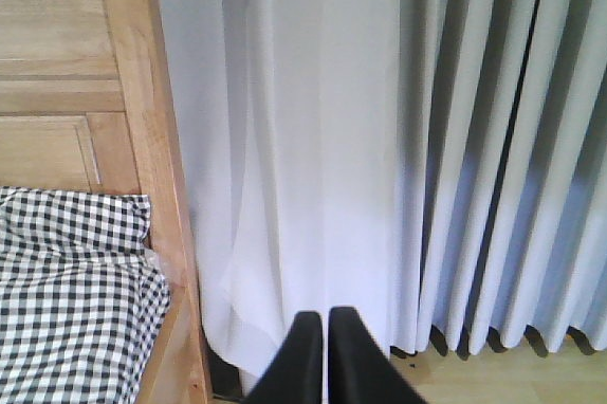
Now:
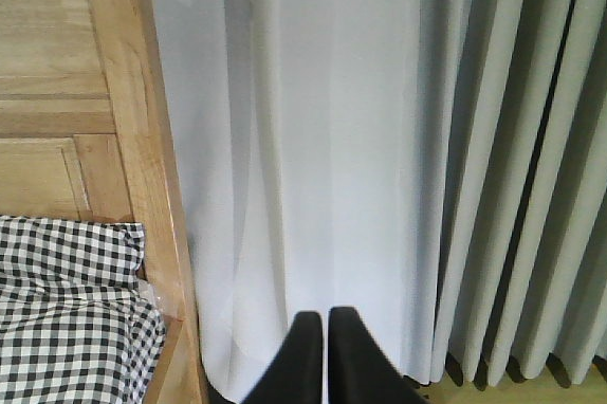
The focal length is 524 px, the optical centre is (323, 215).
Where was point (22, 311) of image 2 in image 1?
[42, 270]
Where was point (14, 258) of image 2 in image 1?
[32, 225]
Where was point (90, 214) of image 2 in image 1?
[100, 187]
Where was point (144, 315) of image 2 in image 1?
[151, 278]
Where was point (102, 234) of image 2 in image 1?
[111, 205]
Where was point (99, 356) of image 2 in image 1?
[113, 308]
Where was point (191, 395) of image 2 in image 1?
[193, 359]
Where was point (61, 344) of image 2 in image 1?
[78, 297]
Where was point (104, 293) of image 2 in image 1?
[114, 258]
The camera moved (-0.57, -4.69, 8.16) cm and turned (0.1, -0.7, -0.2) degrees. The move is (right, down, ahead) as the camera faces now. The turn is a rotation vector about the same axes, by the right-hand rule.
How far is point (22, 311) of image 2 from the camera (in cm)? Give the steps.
In image 1: (42, 270)
Lens distortion: small
Without the rotation = (42, 270) rotated by (-0.1, 0.7, 0.2) degrees = (50, 270)
Shift in y = 270 − 311 = -41 px
Pixels from centre = 270 − 215 = 55 px
Depth = (focal length × move down − pixels from centre × move ahead) ÷ shift = (524 × (-4.69) − 55 × 8.16) ÷ (-41) = (-2457.56 − 448.8) ÷ (-41) = -2906.36 ÷ (-41) = 70.9 cm
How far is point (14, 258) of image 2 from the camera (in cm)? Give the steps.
In image 1: (32, 225)
Lens distortion: small
Without the rotation = (32, 225) rotated by (-0.1, 0.7, 0.2) degrees = (40, 225)
Shift in y = 225 − 258 = -33 px
Pixels from centre = 225 − 215 = 10 px
Depth = (focal length × move down − pixels from centre × move ahead) ÷ shift = (524 × (-4.69) − 10 × 8.16) ÷ (-33) = (-2457.56 − 81.6) ÷ (-33) = -2539.16 ÷ (-33) = 76.9 cm
